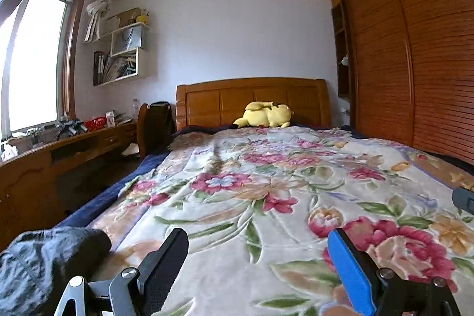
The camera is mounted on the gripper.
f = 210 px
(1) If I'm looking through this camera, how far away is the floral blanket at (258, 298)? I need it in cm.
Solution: approx. 25.9 cm
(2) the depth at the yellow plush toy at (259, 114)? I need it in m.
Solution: approx. 1.573 m
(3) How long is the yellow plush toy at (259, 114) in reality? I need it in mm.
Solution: approx. 380 mm
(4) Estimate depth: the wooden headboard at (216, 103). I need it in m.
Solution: approx. 1.749 m
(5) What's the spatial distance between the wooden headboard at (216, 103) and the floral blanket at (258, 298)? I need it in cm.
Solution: approx. 174.7 cm
